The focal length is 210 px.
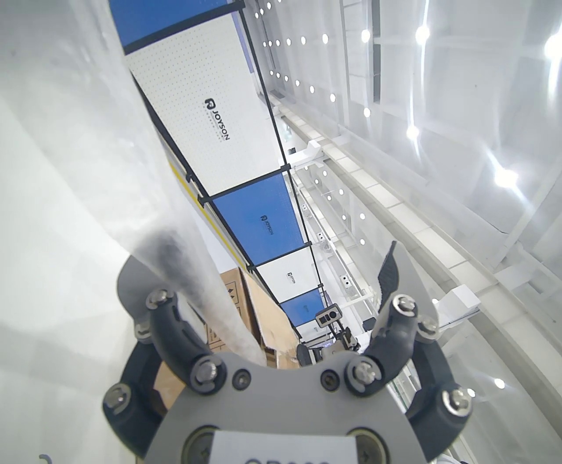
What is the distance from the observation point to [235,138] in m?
2.171

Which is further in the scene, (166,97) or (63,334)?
(166,97)

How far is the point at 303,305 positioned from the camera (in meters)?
4.680

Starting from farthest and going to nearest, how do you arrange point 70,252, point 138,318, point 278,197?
point 278,197 → point 70,252 → point 138,318

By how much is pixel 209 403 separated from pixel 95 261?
1.014 ft

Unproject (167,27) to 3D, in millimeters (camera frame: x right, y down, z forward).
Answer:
(-918, -1580, 1488)

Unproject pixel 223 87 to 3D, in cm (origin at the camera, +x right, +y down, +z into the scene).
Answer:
(-57.2, -131.6, 185.2)

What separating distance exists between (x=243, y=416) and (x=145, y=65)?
7.868 ft

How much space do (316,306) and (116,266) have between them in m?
4.959

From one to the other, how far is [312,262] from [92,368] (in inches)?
148.33

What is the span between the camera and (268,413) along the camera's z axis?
0.052 metres

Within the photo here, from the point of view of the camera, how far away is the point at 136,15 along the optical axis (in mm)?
1393

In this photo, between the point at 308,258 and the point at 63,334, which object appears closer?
the point at 63,334

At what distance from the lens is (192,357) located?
6.6 centimetres

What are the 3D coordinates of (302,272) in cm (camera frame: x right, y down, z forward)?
(31.3, 76.7, 400.2)

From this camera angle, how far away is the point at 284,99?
760.0 centimetres

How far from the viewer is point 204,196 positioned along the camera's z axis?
2.510 meters

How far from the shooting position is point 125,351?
254 millimetres

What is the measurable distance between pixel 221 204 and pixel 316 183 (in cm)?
580.4

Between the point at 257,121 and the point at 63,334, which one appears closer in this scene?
the point at 63,334

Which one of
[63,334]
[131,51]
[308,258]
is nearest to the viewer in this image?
[63,334]

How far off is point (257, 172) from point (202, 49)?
120.5 centimetres

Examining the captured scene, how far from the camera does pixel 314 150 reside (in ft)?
22.993
